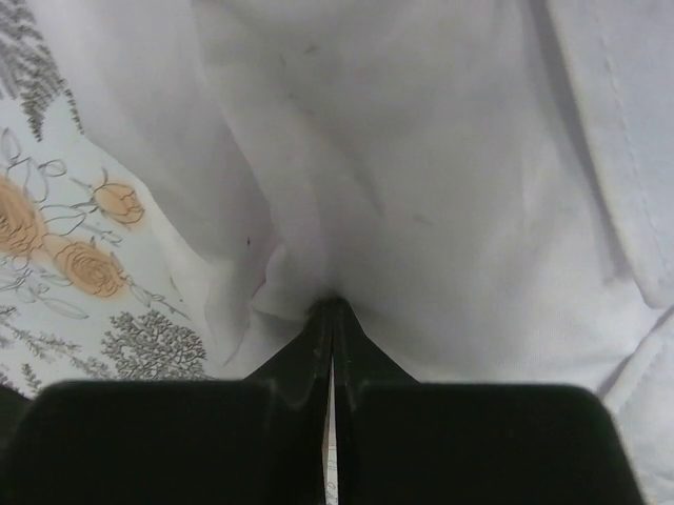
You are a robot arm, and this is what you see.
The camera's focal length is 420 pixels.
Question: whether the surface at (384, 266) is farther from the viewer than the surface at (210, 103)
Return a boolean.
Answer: True

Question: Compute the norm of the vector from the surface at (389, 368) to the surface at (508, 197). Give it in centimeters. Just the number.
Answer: 7.5

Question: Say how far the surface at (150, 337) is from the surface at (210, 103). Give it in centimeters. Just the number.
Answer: 11.4

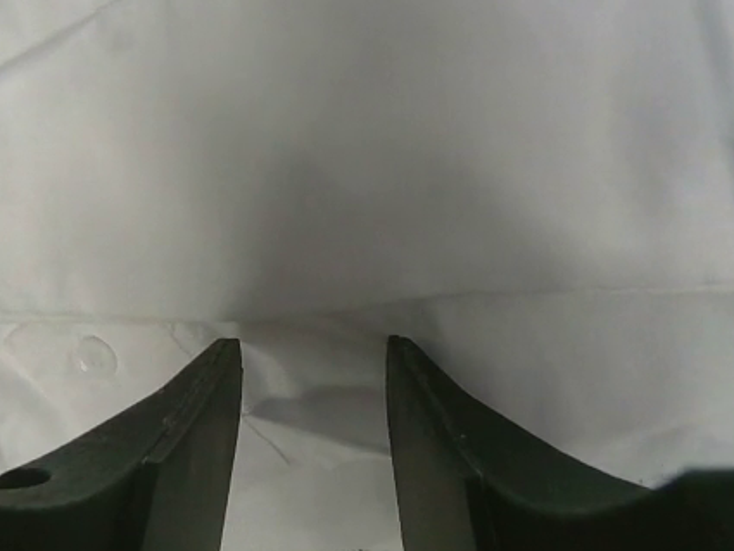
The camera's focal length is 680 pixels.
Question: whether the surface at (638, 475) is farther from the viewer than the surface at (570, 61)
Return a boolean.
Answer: True

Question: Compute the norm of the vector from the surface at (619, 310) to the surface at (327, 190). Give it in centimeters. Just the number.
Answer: 6.1

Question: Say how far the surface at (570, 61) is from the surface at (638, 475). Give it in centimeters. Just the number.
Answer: 9.0

